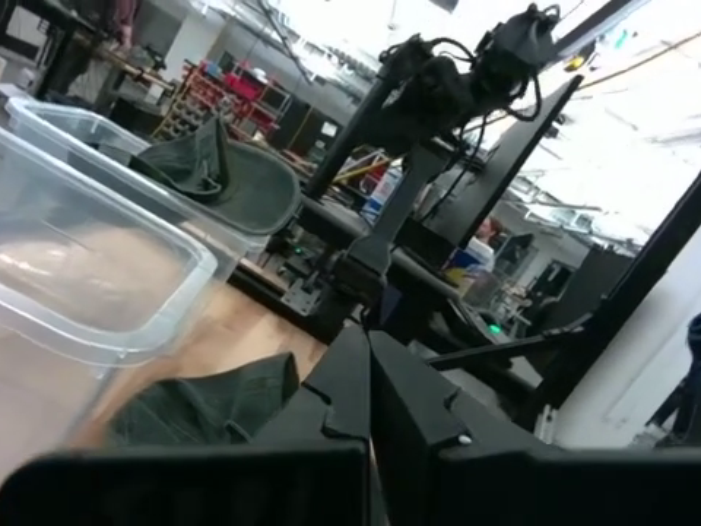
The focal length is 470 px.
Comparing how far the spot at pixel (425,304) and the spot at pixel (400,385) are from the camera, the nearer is the spot at pixel (400,385).
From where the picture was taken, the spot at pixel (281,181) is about 50.3 centimetres away.
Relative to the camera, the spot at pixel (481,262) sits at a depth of 154.6 centimetres.
